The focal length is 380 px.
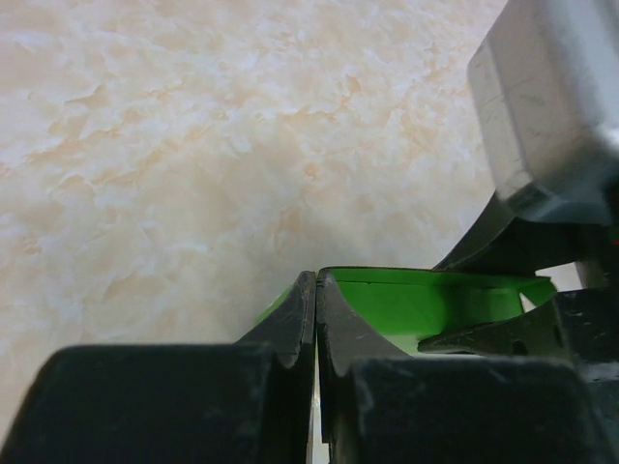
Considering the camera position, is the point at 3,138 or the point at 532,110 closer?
the point at 532,110

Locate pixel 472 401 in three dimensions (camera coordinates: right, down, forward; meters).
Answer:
(0.013, 0.014, 0.031)

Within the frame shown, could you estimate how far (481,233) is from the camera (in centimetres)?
15.8

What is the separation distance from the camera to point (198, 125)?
0.883 ft

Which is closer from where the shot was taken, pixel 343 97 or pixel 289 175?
pixel 289 175

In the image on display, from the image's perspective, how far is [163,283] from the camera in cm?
22.0

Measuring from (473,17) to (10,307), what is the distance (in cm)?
56.5

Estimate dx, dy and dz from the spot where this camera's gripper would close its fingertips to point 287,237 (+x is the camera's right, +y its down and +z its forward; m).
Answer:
(-0.019, -0.016, 0.113)

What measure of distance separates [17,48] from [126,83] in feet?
0.210

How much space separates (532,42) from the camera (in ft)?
0.211

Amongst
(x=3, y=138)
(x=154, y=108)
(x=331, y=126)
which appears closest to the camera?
(x=3, y=138)

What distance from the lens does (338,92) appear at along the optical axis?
1.105 ft

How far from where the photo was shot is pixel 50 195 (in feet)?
0.703

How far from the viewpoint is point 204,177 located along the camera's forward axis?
0.255 meters

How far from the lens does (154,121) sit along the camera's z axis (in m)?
0.257

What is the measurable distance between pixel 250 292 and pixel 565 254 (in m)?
0.170

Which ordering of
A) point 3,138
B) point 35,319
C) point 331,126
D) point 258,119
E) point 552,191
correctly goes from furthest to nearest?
point 331,126
point 258,119
point 3,138
point 35,319
point 552,191

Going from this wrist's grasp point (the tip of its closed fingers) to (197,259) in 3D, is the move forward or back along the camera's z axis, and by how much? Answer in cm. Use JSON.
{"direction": "forward", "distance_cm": 8.4}

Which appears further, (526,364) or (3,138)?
(3,138)

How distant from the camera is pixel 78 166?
0.742 feet

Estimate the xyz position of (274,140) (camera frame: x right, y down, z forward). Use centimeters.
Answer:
(-3.1, -7.0, 28.9)

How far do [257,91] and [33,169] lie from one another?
164mm

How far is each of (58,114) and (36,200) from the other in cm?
6.0

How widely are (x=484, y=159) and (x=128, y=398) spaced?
40.6cm

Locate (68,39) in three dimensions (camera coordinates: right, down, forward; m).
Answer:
(-0.168, -0.132, 0.255)

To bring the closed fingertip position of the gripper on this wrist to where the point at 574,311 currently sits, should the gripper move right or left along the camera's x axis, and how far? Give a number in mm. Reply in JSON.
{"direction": "right", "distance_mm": 66}

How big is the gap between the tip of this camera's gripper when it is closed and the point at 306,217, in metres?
0.129
